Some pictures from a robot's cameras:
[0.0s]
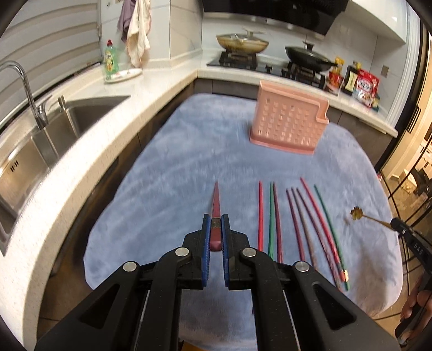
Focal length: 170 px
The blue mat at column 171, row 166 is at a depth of 34.1 cm.
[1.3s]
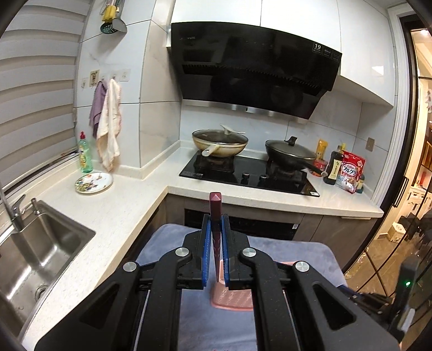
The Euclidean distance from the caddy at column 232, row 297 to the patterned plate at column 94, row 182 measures 73.9 cm.
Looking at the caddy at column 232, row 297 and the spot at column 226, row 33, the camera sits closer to the caddy at column 232, row 297.
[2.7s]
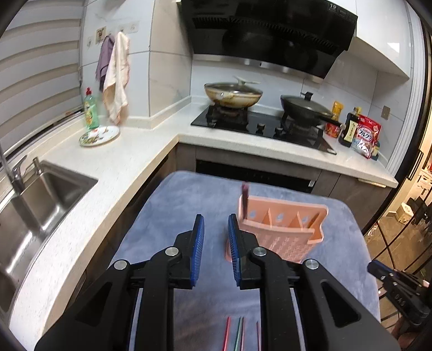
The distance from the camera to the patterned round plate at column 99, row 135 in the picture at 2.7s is 62.5 cm.
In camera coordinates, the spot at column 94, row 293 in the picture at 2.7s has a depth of 4.5 cm.
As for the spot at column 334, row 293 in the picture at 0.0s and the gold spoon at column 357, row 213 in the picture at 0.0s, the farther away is the gold spoon at column 357, row 213 in the picture at 0.0s.
